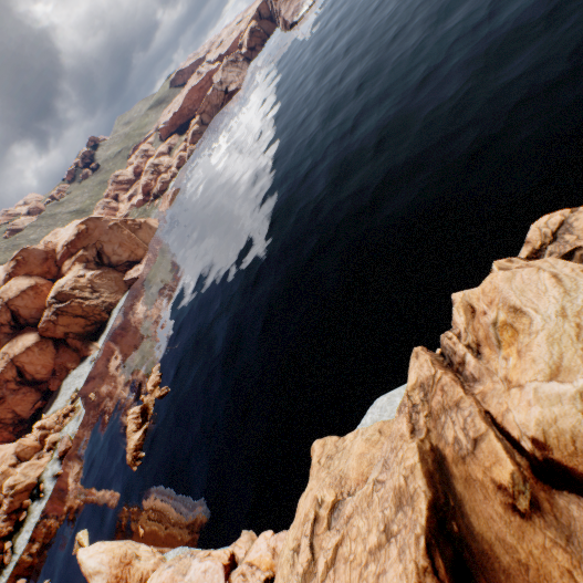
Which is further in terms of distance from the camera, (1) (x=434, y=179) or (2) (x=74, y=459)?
(2) (x=74, y=459)

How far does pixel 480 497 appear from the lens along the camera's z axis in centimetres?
1041

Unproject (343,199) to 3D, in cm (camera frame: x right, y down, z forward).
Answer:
(663, -1207, 4773)

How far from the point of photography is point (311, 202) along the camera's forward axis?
174 ft

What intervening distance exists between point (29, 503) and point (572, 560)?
292 ft

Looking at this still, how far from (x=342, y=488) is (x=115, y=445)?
5160cm

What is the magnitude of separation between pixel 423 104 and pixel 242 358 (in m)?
39.4

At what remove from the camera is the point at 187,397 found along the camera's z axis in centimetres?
4903

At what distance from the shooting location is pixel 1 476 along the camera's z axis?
218 feet

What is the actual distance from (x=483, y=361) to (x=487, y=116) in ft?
114

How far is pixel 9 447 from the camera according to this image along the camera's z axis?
72.8 meters

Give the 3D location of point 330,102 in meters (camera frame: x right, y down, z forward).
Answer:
(6.87, -35.15, 67.59)

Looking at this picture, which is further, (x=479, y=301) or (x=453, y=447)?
(x=479, y=301)

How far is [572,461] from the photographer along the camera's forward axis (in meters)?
8.58

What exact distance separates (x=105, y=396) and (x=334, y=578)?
6990 cm

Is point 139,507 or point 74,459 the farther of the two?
point 74,459

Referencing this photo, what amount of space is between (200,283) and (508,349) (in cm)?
6028

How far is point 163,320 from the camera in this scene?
70.3 metres

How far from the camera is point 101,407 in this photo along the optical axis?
228ft

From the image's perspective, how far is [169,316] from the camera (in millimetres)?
68752

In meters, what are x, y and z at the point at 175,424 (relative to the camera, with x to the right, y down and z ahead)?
(-16.30, 18.47, 47.66)

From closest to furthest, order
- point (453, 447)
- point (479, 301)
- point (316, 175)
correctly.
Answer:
point (453, 447) → point (479, 301) → point (316, 175)

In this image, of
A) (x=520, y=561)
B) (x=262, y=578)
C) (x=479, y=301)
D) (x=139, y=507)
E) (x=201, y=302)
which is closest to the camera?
(x=520, y=561)
